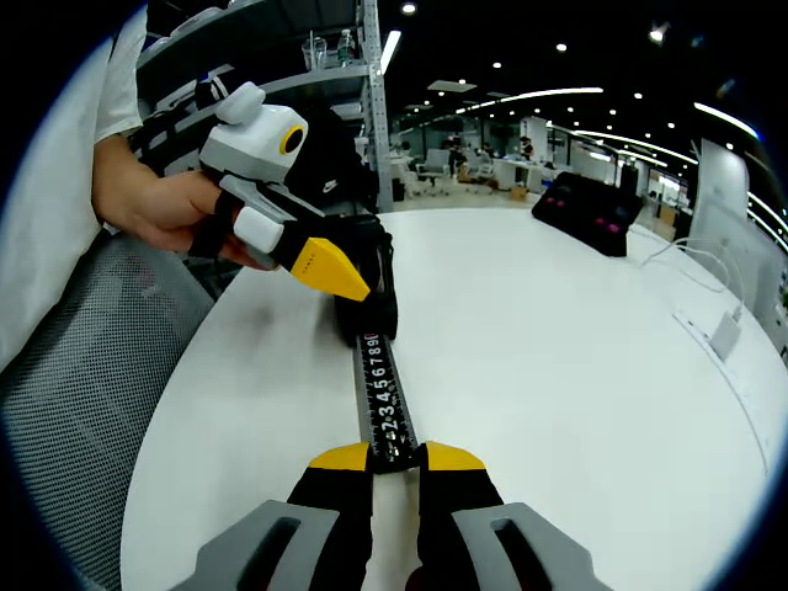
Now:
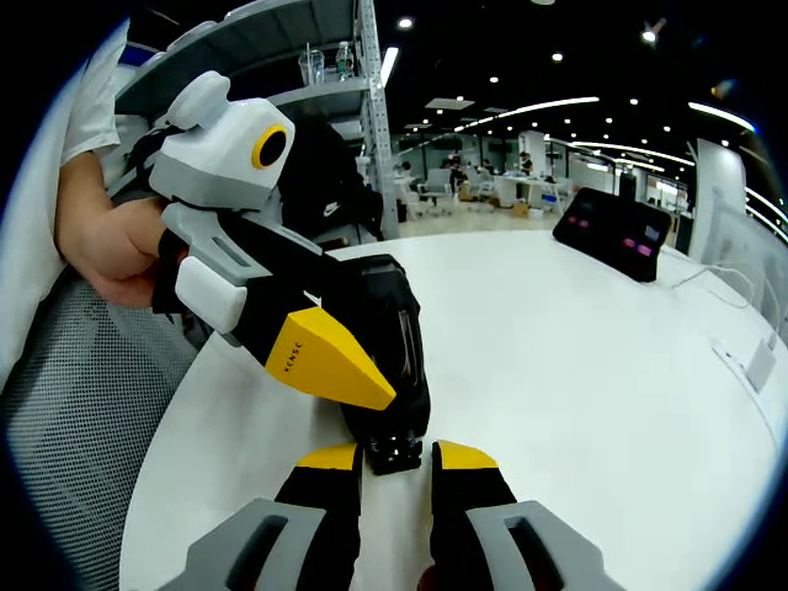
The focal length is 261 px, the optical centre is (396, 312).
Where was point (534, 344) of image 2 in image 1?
[494, 293]
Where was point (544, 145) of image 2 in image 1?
[546, 132]
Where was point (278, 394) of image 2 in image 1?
[286, 325]
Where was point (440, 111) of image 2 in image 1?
[441, 93]
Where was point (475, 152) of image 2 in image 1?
[476, 134]
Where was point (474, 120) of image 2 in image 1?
[476, 103]
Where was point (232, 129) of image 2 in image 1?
[268, 128]
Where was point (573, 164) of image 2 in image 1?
[575, 152]
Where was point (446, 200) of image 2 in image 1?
[444, 180]
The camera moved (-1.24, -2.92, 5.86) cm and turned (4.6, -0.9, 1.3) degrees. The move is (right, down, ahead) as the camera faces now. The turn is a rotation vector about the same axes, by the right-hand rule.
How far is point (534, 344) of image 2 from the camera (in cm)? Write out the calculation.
Match in image 1: (494, 293)
Lens distortion: too large to triangulate
Depth by eye ≈ 20.4 cm
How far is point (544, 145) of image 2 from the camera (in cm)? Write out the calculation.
Match in image 1: (546, 132)
Lens distortion: too large to triangulate
Depth by eye ≈ 386.5 cm
